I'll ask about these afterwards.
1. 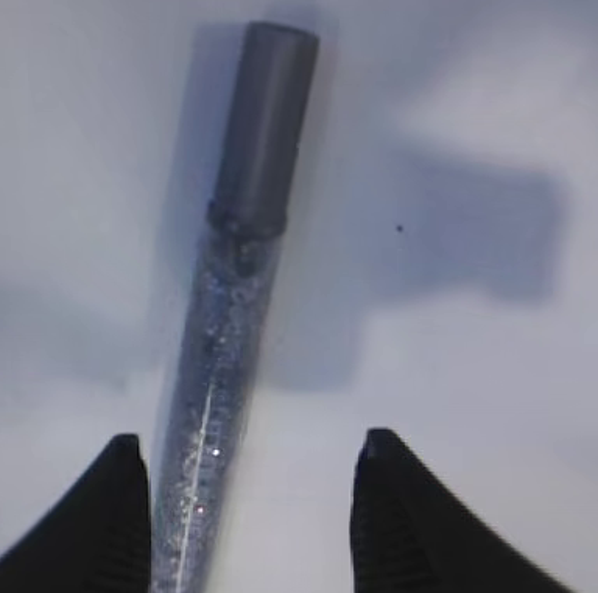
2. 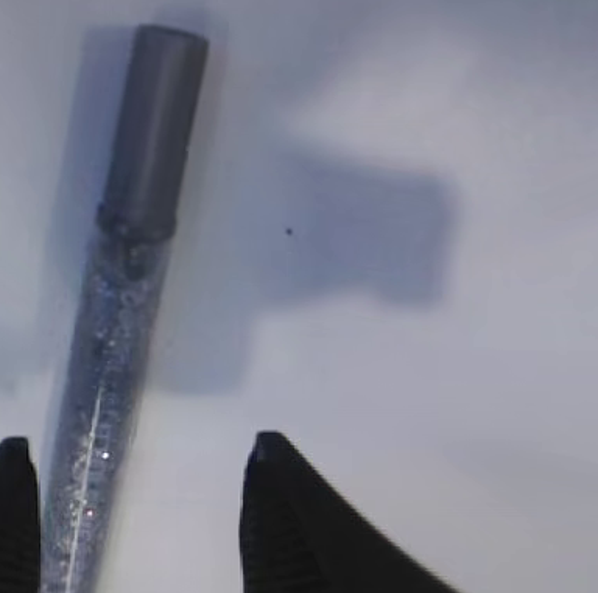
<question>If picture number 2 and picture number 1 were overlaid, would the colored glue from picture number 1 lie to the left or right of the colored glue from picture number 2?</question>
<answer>right</answer>
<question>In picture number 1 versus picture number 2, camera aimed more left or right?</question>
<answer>left</answer>
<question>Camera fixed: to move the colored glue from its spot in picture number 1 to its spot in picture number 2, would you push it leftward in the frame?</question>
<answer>yes</answer>
